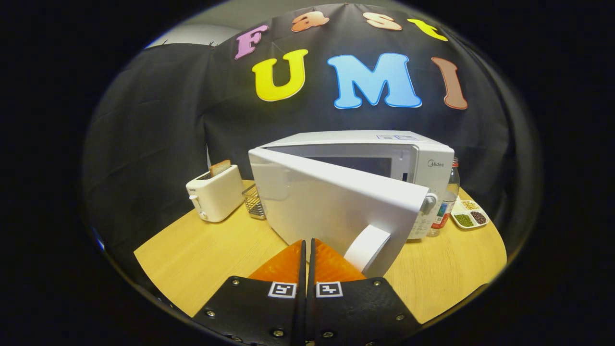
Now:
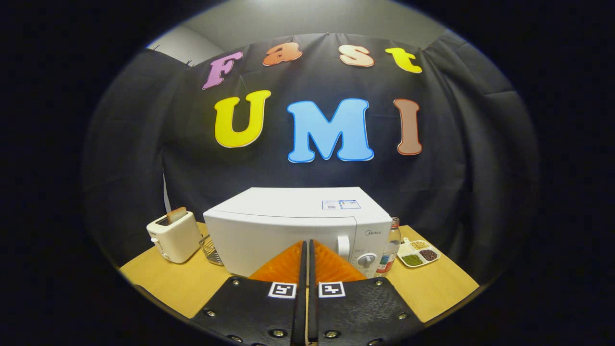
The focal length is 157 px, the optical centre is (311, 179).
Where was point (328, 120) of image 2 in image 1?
[371, 70]
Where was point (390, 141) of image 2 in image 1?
[436, 93]
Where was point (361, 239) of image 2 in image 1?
[422, 171]
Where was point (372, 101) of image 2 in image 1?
[411, 56]
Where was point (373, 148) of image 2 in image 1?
[420, 97]
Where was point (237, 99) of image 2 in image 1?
[274, 60]
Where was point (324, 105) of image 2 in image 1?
[363, 58]
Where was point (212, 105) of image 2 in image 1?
[248, 69]
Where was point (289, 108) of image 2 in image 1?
[329, 62]
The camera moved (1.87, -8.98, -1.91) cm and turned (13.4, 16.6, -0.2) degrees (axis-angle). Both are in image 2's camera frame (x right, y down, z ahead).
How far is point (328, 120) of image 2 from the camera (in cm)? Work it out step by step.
Match in image 1: (371, 70)
Lens distortion: too large to triangulate
Depth by eye: about 60.5 cm
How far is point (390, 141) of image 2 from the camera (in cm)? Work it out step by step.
Match in image 1: (436, 93)
Lens distortion: too large to triangulate
Depth by eye: about 58.7 cm
